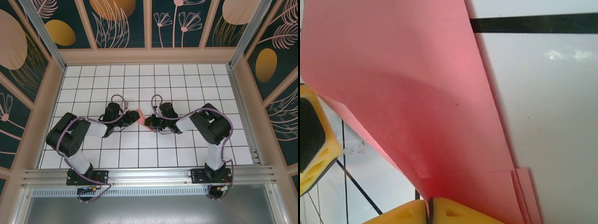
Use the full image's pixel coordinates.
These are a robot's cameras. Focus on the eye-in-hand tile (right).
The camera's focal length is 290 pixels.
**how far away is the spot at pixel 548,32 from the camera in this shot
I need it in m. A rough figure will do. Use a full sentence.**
Seen from the camera, the spot at pixel 548,32 lies at a depth of 0.06 meters.

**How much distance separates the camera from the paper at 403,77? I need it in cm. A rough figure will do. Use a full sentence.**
The estimated depth of the paper at 403,77 from the camera is 10 centimeters.

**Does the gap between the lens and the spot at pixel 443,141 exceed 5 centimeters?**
Yes.

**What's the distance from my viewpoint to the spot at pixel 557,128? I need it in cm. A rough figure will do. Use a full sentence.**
The z-distance from the camera to the spot at pixel 557,128 is 7 centimeters.

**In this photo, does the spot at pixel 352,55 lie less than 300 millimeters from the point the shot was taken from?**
Yes.

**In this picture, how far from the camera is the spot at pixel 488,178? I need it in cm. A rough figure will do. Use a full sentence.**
In this image, the depth of the spot at pixel 488,178 is roughly 8 centimeters.

